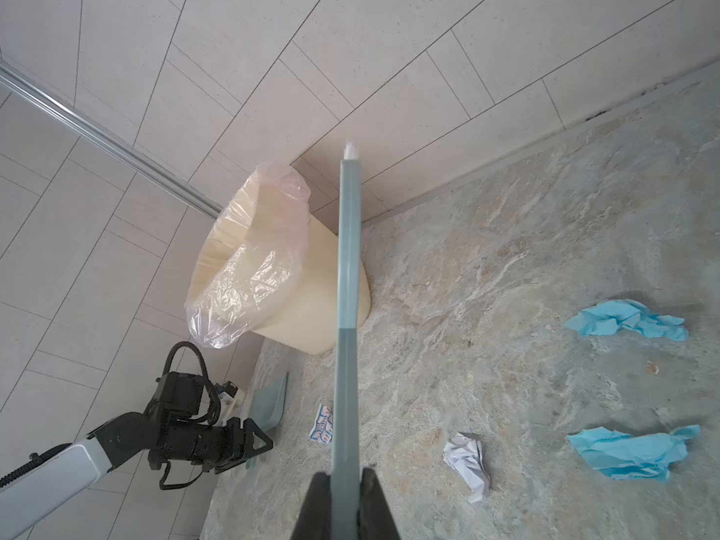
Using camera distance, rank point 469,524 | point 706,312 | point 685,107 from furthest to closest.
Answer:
point 685,107 > point 469,524 > point 706,312

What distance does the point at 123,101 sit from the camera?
0.66 meters

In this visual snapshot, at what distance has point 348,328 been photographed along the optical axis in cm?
10.7

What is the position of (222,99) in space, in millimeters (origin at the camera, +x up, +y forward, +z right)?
(284, 609, -251)

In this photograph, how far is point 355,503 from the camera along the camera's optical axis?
7.7cm

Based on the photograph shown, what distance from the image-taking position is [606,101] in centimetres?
48.5

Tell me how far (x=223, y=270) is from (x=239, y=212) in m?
0.19

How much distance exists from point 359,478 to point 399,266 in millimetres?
541

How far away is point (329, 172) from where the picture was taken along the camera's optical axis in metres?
0.70

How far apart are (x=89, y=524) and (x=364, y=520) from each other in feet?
2.88

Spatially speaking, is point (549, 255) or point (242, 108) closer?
point (549, 255)

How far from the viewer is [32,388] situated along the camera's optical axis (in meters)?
0.58

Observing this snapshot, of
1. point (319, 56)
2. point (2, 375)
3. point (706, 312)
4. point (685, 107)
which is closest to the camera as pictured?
point (706, 312)

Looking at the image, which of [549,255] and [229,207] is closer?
[549,255]

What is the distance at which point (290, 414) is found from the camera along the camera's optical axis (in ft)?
2.10

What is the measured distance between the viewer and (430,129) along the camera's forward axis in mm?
574

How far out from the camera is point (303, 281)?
504mm

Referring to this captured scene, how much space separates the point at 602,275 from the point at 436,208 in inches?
11.54

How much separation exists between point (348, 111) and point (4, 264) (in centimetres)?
70.3

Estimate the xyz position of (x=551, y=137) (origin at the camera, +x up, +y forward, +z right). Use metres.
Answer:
(0.173, 0.513, 0.270)

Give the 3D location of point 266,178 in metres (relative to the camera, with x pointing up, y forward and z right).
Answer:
(0.130, 0.520, -0.148)

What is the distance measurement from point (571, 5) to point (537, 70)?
67mm
